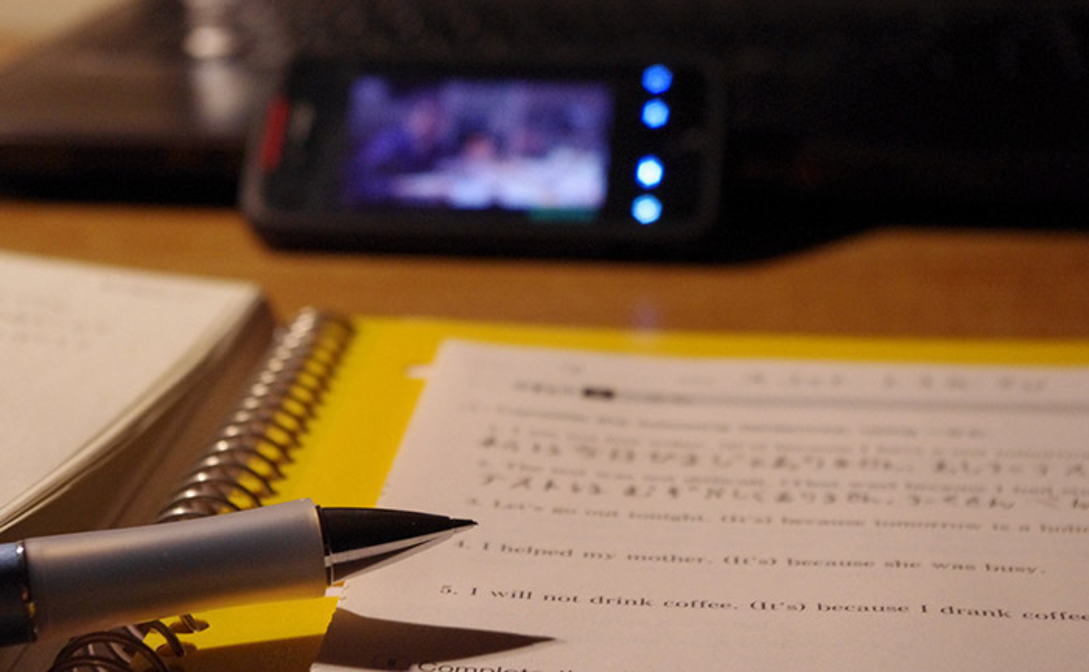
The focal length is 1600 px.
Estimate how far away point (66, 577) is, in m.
0.231
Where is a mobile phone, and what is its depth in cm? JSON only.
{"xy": [489, 156], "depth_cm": 35.1}
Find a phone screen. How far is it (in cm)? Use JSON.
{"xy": [476, 143], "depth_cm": 35.3}
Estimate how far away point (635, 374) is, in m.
0.299
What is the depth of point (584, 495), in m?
0.269
